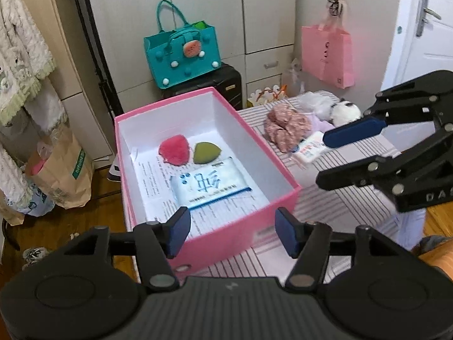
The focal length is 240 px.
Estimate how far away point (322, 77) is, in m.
1.09
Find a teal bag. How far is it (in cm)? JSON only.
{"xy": [179, 55], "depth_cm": 87.9}
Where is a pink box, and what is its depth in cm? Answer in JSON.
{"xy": [200, 115], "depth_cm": 49.7}
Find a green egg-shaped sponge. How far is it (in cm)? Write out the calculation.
Position in the image: (206, 151)
Edge pixels: (194, 152), (220, 152)
Apparent size = 220 - 194 = 26 px
Actual size ~ 5.2 cm
Distance from the camera = focal length * actual size / apparent size = 240 * 5.2 / 26 = 48.0 cm
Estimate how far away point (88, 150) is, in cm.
123.9
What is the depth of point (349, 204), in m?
0.38
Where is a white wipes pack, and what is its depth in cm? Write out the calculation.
Position in the image: (218, 180)
Edge pixels: (174, 194), (240, 173)
Apparent size = sqrt((240 - 174)**2 + (194 - 173)**2) = 69 px
Actual size ~ 12.4 cm
Distance from the camera = focal length * actual size / apparent size = 240 * 12.4 / 69 = 43.1 cm
